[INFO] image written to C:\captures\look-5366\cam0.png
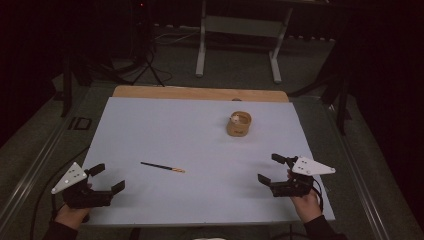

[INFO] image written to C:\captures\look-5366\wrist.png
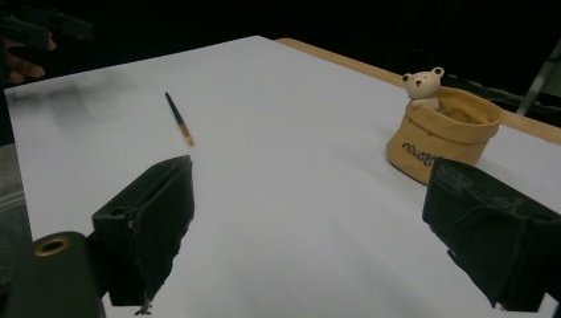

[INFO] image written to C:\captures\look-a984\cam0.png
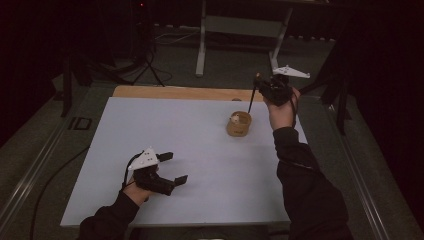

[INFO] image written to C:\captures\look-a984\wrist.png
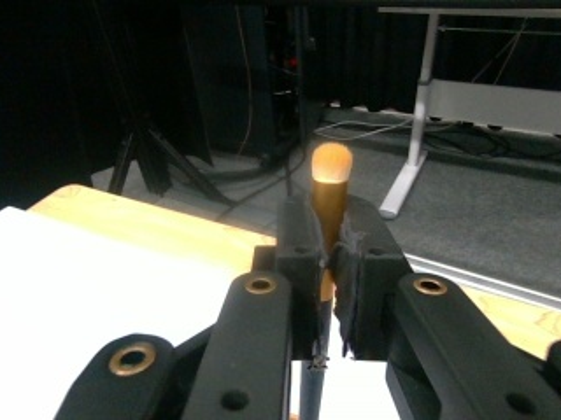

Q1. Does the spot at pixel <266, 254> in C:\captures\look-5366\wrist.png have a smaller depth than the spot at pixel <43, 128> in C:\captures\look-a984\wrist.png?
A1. yes

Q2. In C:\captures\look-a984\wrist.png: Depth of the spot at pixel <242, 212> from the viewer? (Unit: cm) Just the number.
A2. 152.2

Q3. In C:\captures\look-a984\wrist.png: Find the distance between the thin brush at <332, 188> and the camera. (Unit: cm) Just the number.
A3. 9.2

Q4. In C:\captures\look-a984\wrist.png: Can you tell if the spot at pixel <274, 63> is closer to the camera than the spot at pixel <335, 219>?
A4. no

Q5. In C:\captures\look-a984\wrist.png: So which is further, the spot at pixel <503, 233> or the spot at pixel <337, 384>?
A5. spot at pixel <503, 233>

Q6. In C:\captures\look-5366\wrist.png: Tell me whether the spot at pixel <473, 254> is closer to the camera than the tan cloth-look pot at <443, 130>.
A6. yes

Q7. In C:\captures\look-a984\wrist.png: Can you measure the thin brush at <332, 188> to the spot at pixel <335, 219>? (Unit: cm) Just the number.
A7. 0.9

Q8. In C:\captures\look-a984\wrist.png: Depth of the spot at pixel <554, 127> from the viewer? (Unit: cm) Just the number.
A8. 134.8

